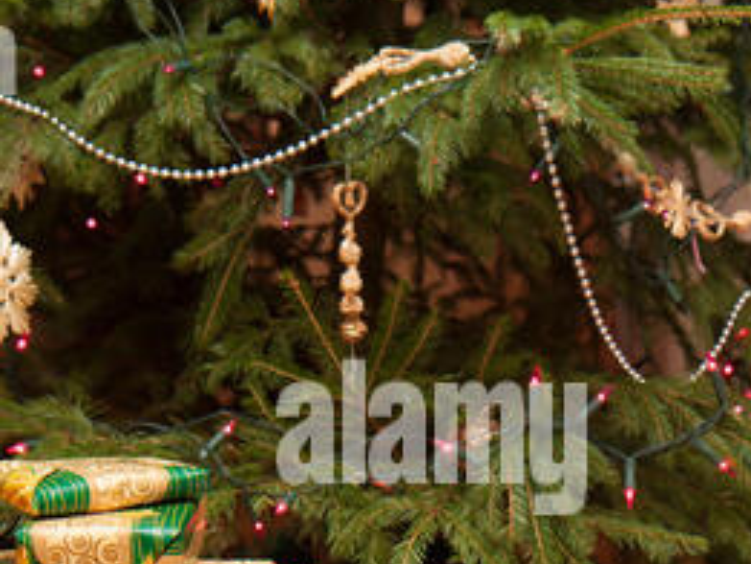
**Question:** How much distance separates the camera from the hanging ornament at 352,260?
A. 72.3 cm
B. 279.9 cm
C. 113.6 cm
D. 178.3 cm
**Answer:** D

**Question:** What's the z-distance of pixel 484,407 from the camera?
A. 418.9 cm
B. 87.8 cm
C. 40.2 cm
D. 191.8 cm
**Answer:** D

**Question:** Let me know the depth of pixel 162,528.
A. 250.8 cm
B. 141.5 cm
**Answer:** B

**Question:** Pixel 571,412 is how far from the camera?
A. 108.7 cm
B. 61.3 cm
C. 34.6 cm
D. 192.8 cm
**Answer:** D

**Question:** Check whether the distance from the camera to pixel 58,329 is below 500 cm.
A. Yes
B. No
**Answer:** A

